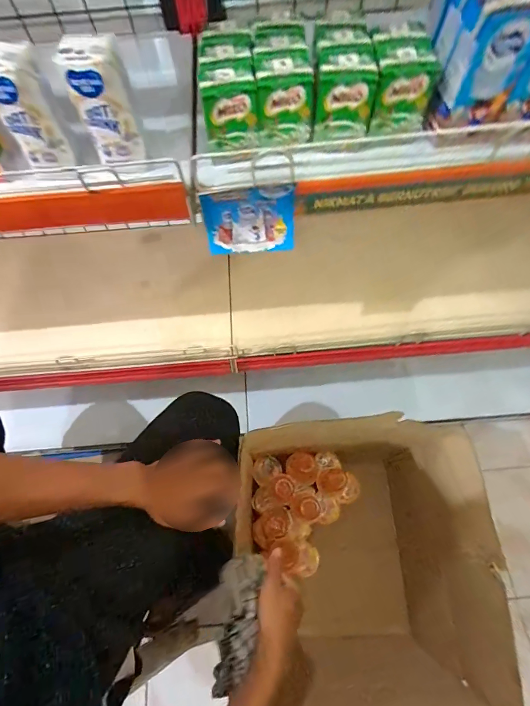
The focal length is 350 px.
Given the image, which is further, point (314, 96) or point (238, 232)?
point (238, 232)

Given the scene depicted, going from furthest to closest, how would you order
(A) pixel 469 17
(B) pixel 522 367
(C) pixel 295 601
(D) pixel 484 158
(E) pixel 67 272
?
(B) pixel 522 367 → (E) pixel 67 272 → (C) pixel 295 601 → (D) pixel 484 158 → (A) pixel 469 17

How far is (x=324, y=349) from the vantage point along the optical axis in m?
0.676

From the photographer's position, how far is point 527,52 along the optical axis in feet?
0.995

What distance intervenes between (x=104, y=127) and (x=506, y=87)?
1.204 feet

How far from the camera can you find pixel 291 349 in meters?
0.670

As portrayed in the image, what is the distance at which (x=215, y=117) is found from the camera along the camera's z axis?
0.341 m

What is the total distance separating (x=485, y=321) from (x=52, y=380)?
2.739 ft

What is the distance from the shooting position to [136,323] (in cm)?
70.4

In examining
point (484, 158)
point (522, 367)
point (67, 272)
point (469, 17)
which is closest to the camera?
point (469, 17)

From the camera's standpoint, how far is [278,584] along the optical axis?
0.503 meters

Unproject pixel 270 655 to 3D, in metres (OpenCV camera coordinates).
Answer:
(0.007, 0.375, 0.427)

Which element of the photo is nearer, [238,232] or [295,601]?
[238,232]

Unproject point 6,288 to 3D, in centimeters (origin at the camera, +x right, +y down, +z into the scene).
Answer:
(-62.8, -15.6, 85.4)

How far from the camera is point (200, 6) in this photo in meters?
0.579

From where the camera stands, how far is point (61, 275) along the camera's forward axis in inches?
31.66

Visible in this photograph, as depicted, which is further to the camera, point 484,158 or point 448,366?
point 448,366

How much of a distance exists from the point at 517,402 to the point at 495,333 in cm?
38.8

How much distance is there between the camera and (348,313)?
69.1cm

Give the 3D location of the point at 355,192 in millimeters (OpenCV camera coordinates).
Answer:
(97, -173, 384)

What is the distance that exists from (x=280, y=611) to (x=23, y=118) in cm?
62.8

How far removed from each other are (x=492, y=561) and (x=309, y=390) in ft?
1.757

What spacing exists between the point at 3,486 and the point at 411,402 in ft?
2.942
